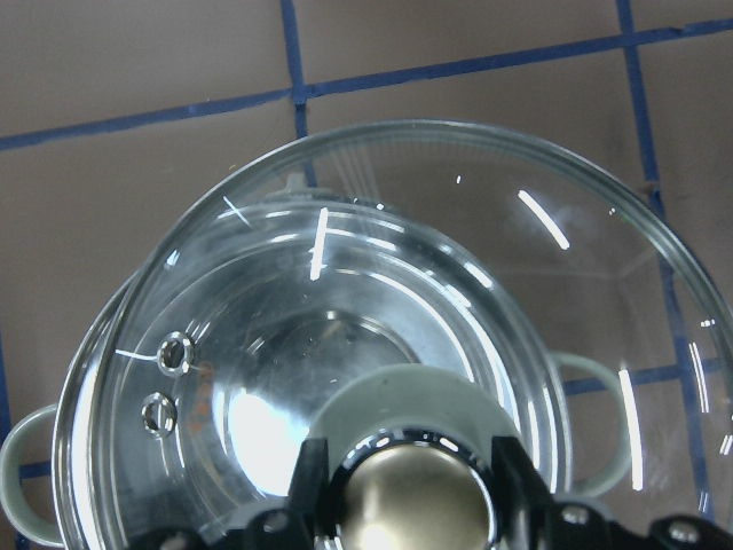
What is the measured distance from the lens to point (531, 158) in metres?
0.201

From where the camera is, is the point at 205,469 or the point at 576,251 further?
the point at 576,251

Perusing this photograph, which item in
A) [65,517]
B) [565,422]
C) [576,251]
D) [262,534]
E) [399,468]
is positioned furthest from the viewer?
[576,251]

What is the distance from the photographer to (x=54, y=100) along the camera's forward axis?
1.284 feet

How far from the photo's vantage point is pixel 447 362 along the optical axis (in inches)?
10.70

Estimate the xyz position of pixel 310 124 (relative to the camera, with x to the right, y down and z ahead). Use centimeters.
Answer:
(-4.5, -10.7, 38.5)

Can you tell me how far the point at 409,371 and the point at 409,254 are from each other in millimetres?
97

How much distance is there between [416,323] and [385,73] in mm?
206

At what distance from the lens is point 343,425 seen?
154 mm

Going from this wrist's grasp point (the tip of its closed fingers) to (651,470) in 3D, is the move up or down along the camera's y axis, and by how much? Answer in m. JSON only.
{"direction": "down", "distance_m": 0.078}

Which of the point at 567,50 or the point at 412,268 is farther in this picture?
the point at 567,50

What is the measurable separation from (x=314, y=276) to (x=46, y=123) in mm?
283

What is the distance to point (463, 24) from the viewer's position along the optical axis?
1.262 feet

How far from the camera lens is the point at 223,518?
230mm

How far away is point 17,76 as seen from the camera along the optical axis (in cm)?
39.3

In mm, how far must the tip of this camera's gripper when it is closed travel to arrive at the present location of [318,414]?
32

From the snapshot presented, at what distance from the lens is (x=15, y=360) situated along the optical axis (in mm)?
383

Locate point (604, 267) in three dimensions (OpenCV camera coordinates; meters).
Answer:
(0.161, -0.003, 0.370)

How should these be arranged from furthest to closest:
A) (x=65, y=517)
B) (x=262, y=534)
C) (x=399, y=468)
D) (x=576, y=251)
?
1. (x=576, y=251)
2. (x=65, y=517)
3. (x=399, y=468)
4. (x=262, y=534)

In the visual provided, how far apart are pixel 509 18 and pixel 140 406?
0.351 meters

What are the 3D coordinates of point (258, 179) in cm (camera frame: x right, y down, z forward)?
(-4.4, -3.6, 20.4)

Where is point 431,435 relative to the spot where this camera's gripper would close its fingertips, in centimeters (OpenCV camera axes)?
(0.4, -1.7, -2.0)

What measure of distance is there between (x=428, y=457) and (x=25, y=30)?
1.451 ft

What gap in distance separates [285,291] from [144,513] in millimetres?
105

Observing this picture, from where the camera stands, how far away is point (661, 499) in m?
0.364

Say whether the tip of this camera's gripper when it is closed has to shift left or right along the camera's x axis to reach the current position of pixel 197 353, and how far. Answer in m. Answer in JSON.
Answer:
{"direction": "left", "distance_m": 0.085}

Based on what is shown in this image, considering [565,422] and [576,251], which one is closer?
[565,422]
